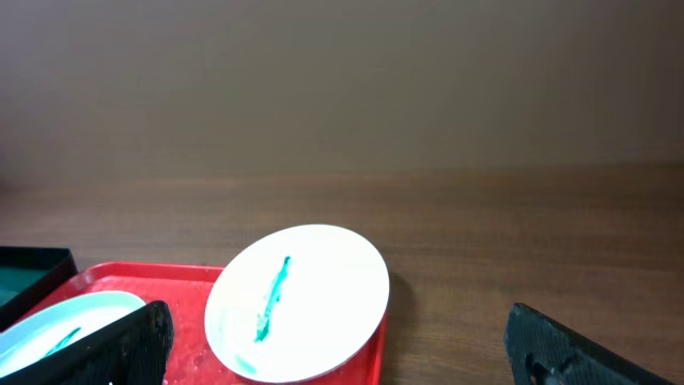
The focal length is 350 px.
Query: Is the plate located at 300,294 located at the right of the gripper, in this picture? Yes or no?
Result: no
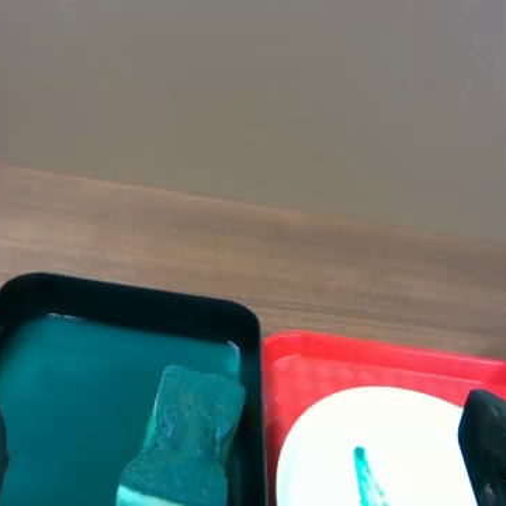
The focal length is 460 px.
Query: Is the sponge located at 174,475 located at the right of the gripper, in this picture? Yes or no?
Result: no
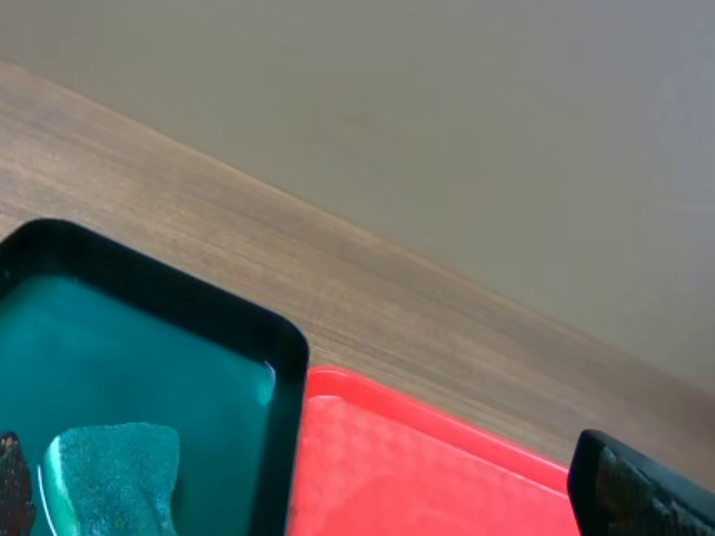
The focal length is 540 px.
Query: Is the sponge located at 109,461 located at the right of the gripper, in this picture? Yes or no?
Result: no
